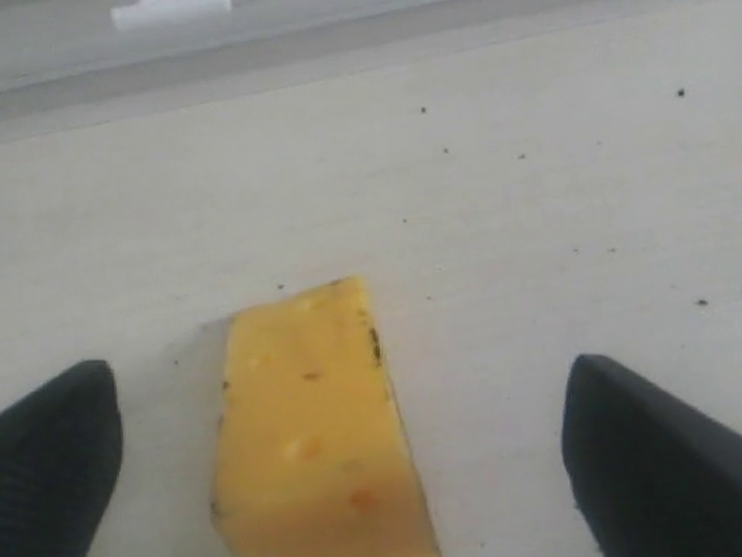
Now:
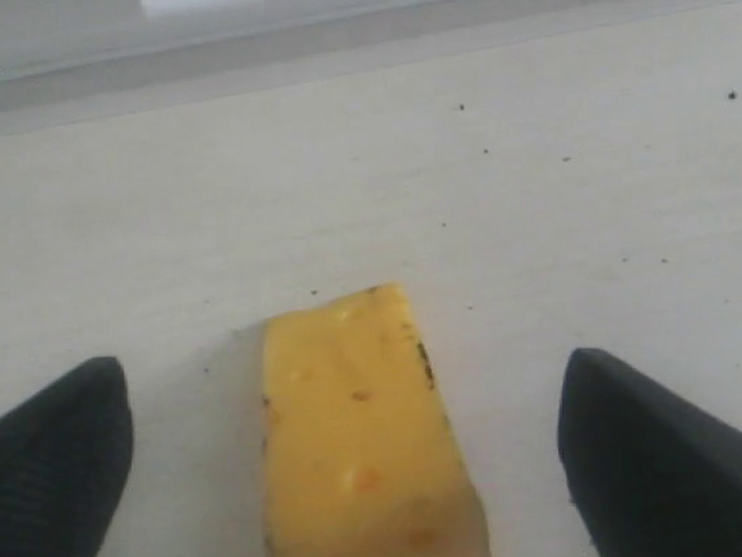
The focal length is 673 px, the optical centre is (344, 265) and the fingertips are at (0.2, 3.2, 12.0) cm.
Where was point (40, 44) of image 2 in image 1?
[21, 58]
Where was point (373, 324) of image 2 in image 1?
[332, 312]
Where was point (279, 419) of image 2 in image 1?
[235, 399]
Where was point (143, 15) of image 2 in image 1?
[114, 28]
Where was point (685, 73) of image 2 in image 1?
[635, 73]
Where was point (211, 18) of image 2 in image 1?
[181, 30]
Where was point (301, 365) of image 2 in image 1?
[260, 351]
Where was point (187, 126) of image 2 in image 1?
[163, 134]
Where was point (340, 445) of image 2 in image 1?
[288, 419]
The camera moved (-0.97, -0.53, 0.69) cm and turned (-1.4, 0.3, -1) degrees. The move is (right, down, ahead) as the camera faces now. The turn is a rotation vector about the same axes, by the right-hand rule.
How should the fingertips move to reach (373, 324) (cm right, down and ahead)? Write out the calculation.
In image 1: (332, 312)
Lens distortion: small
Without the rotation = (332, 312) rotated by (1.4, -0.3, 1) degrees = (328, 295)
Parallax in x = 328 - 373 = -45 px
Pixels from centre = 328 - 344 = -16 px
Depth = (focal length × move right - pixels from centre × move ahead) / parallax = (673 × (-0.97) - (-16) × 0.69) / (-45) = (-652.81 - (-11.04)) / (-45) = -641.77 / (-45) = 14.3 cm
Right of the camera = (x - centre x) × depth / focal length = (373 - 344) × 14.3 / 673 = 0.6 cm
Down from the camera = (y - centre y) × depth / focal length = (324 - 265) × 14.3 / 673 = 1.3 cm
From the fingertips = (right, down, depth) - fingertips = (0.6, 1.3, 14.3) - (0.2, 3.2, 12.0) = (0.4, -1.9, 2.3) cm
Would the fingertips close on that exact spot? no
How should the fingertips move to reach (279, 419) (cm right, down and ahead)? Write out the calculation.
In image 1: (235, 399)
Lens distortion: small
Without the rotation = (235, 399) rotated by (1.4, -0.3, 1) degrees = (230, 380)
Parallax in x = 230 - 279 = -49 px
Pixels from centre = 230 - 344 = -114 px
Depth = (focal length × move right - pixels from centre × move ahead) / parallax = (673 × (-0.97) - (-114) × 0.69) / (-49) = (-652.81 - (-78.66)) / (-49) = -574.15 / (-49) = 11.7 cm
Right of the camera = (x - centre x) × depth / focal length = (279 - 344) × 11.7 / 673 = -1.1 cm
Down from the camera = (y - centre y) × depth / focal length = (419 - 265) × 11.7 / 673 = 2.7 cm
From the fingertips = (right, down, depth) - fingertips = (-1.1, 2.7, 11.7) - (0.2, 3.2, 12.0) = (-1.3, -0.5, -0.3) cm
Would the fingertips close on that exact spot? yes
